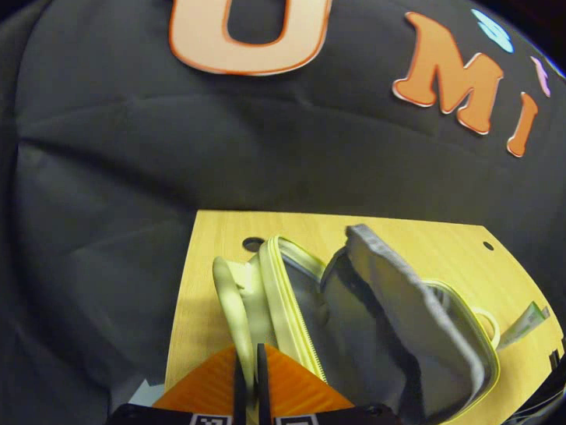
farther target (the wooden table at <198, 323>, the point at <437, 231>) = the point at <437, 231>
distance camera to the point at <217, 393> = 0.070 m
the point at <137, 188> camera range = 0.498 m
